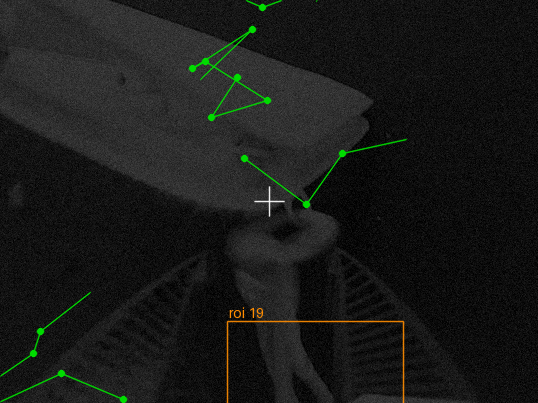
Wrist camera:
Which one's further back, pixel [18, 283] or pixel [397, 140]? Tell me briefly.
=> My answer is pixel [397, 140].
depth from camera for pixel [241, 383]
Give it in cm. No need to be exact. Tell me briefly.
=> About 20 cm from the camera.
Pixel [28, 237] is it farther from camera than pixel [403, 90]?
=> No
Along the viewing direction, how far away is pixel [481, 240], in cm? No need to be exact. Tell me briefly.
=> 23 cm from the camera.
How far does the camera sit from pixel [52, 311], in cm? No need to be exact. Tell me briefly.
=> Depth: 23 cm.
